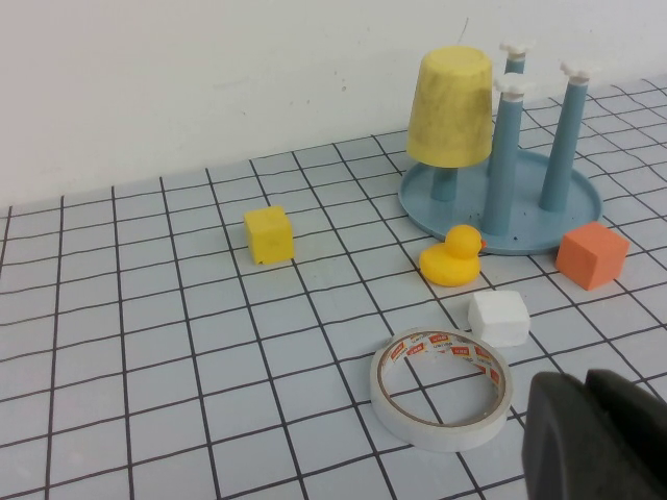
Under 11 in from the camera, pixel (13,58)?
Answer: No.
Of the two, pixel (15,73) and pixel (573,300), which one is farther back? Reply in plain English.
Answer: Pixel (15,73) is deeper.
Camera-to-pixel (334,379) range? Answer in inches. Reply in plain English.
Answer: 17.2 in, roughly.
